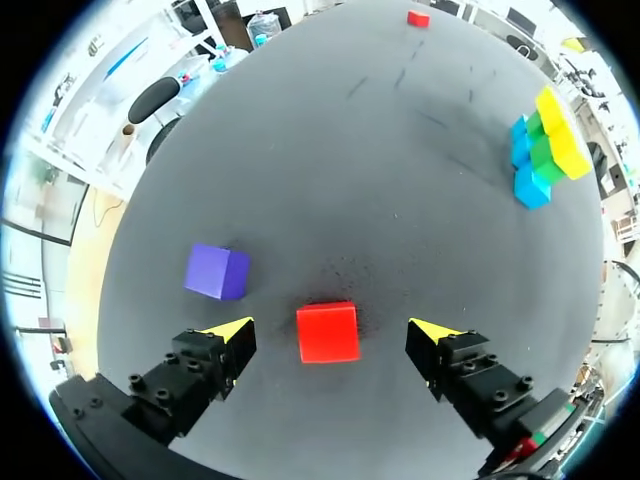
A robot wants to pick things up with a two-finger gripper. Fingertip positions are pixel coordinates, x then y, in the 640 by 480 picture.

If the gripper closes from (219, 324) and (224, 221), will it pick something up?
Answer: Yes

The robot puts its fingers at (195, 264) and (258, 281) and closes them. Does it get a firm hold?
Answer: Yes

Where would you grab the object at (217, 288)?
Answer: [[210, 322], [242, 219]]

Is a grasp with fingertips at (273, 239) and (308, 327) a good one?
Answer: No

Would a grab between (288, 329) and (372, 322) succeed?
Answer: Yes

